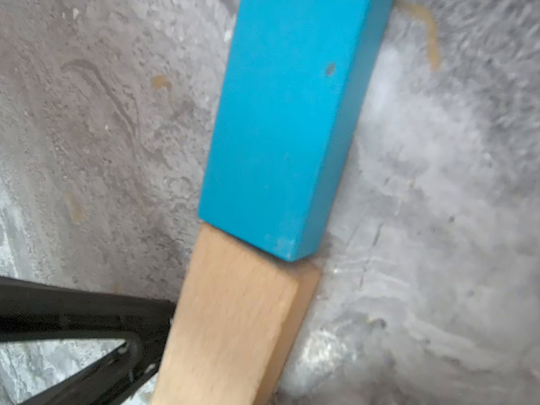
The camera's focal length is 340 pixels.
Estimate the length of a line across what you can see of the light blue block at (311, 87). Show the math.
True size ≈ 3.0 cm
Endpoints: (228, 63), (361, 103)
Size in the image = √((361 − 228)² + (103 − 63)²) = 139 px
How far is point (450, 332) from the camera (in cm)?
7.3
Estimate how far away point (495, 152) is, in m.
0.066
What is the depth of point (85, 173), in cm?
13.0
